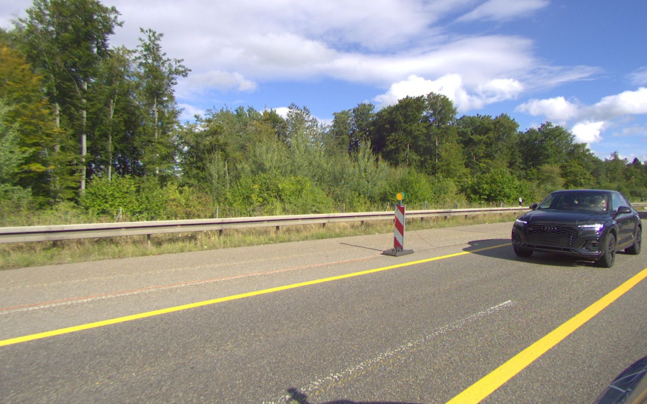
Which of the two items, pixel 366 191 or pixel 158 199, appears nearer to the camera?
pixel 158 199

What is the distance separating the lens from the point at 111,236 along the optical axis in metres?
9.21

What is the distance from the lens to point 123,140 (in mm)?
65302

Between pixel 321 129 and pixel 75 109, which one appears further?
pixel 321 129

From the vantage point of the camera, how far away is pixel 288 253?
9189 mm

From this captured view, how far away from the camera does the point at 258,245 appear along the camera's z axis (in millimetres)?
10470

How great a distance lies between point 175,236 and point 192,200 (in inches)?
508

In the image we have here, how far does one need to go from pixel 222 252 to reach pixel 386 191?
25625 mm

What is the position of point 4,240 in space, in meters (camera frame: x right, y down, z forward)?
(-6.28, 0.74, 7.40)

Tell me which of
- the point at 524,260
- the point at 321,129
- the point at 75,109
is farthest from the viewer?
the point at 321,129

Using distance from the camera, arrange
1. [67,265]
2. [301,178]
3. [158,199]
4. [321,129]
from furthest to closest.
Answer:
[321,129] > [301,178] > [158,199] > [67,265]

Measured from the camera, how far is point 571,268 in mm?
8009

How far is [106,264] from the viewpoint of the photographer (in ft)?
24.8

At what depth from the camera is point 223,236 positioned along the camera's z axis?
10.7 metres

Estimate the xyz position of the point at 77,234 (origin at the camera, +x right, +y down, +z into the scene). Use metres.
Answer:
(-5.35, 0.67, 8.26)

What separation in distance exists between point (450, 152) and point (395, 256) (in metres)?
65.9

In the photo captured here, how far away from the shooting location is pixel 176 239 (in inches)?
407

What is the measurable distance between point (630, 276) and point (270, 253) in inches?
279

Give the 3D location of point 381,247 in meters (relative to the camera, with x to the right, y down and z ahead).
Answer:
(1.54, 1.17, 10.37)

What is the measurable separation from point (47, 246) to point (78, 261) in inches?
51.2

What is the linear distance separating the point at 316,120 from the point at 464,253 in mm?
54145

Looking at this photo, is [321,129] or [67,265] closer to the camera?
[67,265]

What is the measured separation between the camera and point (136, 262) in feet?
25.3
